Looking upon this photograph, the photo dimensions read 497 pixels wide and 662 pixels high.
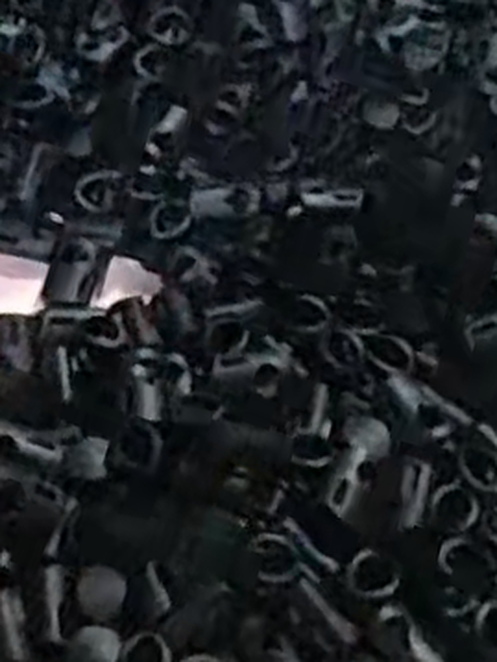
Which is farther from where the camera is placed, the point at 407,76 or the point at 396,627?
the point at 407,76

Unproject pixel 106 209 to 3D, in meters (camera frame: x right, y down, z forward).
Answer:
(-0.039, -0.033, 0.300)

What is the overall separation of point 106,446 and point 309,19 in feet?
0.475

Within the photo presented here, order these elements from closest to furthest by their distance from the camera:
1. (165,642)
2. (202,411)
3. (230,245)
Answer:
(165,642) → (202,411) → (230,245)

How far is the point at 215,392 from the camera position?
27.4cm

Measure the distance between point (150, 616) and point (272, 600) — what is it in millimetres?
27

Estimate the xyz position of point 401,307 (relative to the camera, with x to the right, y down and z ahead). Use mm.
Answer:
(40, -6, 297)

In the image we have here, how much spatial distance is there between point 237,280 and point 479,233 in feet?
0.223

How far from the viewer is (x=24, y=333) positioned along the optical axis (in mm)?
284

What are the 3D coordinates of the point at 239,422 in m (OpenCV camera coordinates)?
(-0.002, 0.022, 0.273)

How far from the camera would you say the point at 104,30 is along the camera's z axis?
31.6 cm

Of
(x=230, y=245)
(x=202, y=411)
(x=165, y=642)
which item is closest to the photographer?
(x=165, y=642)

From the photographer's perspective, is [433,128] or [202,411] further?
[433,128]

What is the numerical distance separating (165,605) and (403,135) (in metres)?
0.150

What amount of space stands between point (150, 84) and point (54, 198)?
43 mm

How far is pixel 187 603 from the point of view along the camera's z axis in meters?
0.248

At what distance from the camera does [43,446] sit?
0.856 feet

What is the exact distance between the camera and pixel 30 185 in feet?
0.982

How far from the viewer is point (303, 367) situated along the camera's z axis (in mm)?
286

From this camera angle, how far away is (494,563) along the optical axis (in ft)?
0.864

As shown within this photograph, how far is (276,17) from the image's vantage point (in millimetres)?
321
